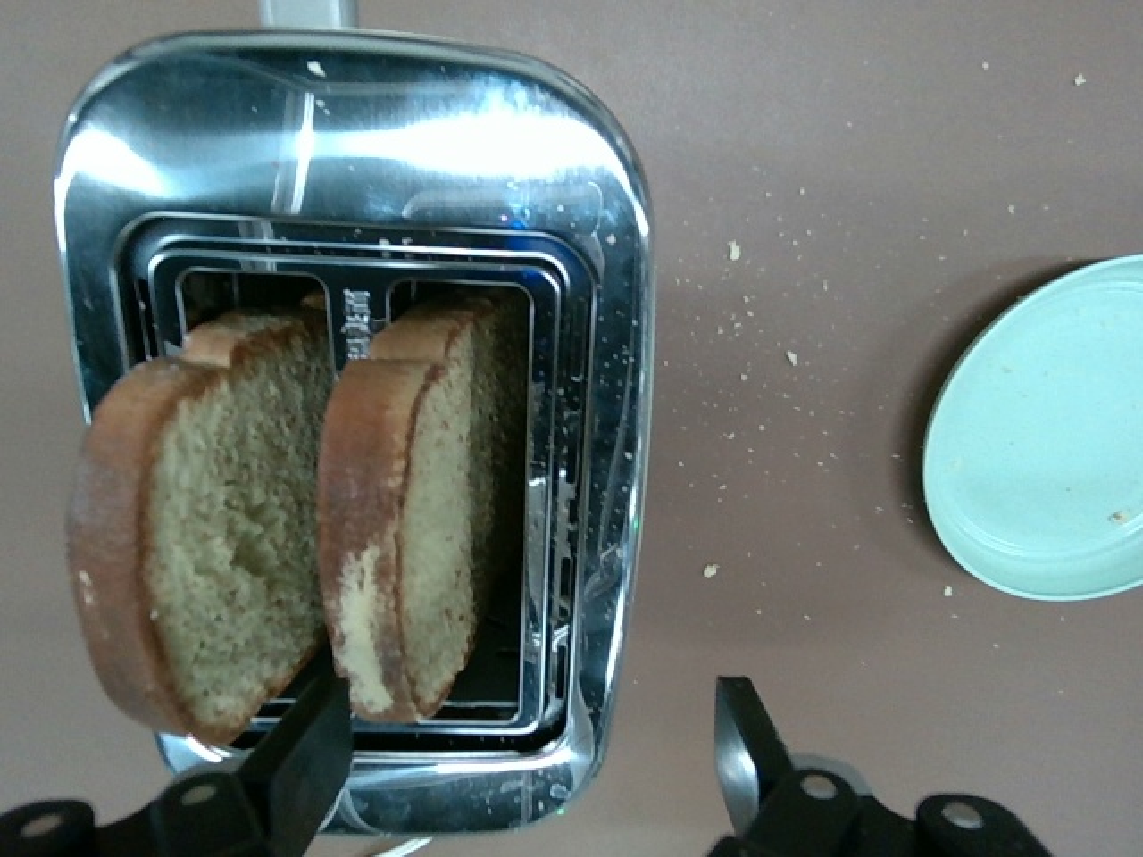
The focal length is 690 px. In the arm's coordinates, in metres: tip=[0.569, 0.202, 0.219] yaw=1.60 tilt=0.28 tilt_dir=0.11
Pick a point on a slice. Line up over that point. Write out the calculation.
Slice: pixel (191, 534)
Spot straight below the gripper: (538, 593)
Offset right in the image ≈ -0.078 m
Offset up in the image ≈ 0.040 m
Image right, in the arm's axes = (cos(yaw), sin(yaw)) = (cos(1.60), sin(1.60)) = (-0.029, 1.000)
Image up, in the arm's axes = (-sin(yaw), cos(yaw)) = (-1.000, -0.029)
Move = offset right × image right + offset up × image up = -0.078 × (-0.029, 1.000) + 0.040 × (-1.000, -0.029) = (-0.038, -0.079) m
Target = tip + move = (0.569, 0.202) + (-0.038, -0.079) = (0.531, 0.123) m
Length of the move = √((-0.038)² + (-0.079)²) = 0.088 m
Lined up to begin with (within 0.02 m)? 0.088 ≥ 0.02, so no
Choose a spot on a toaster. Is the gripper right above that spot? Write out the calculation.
Toaster: pixel (379, 170)
Spot straight below the gripper: (538, 593)
Offset right in the image ≈ -0.032 m
Offset up in the image ≈ 0.118 m
Image right, in the arm's axes = (cos(yaw), sin(yaw)) = (cos(1.60), sin(1.60)) = (-0.029, 1.000)
Image up, in the arm's axes = (-sin(yaw), cos(yaw)) = (-1.000, -0.029)
Move = offset right × image right + offset up × image up = -0.032 × (-0.029, 1.000) + 0.118 × (-1.000, -0.029) = (-0.117, -0.035) m
Target = tip + move = (0.569, 0.202) + (-0.117, -0.035) = (0.452, 0.167) m
Length of the move = √((-0.117)² + (-0.035)²) = 0.122 m
Lined up (within 0.02 m)? 0.122 ≥ 0.02, so no
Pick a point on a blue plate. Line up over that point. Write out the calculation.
Blue plate: pixel (1033, 445)
Spot straight below the gripper: (538, 593)
Offset right in the image ≈ 0.274 m
Offset up in the image ≈ -0.033 m (as if seen from straight overhead; perspective puts the point's pixel above the landing spot)
Image right, in the arm's axes = (cos(yaw), sin(yaw)) = (cos(1.60), sin(1.60)) = (-0.029, 1.000)
Image up, in the arm's axes = (-sin(yaw), cos(yaw)) = (-1.000, -0.029)
Move = offset right × image right + offset up × image up = 0.274 × (-0.029, 1.000) + (-0.033) × (-1.000, -0.029) = (0.025, 0.275) m
Target = tip + move = (0.569, 0.202) + (0.025, 0.275) = (0.594, 0.477) m
Length of the move = √(0.025² + 0.275²) = 0.276 m
Lined up to begin with (within 0.02 m)? 0.276 ≥ 0.02, so no
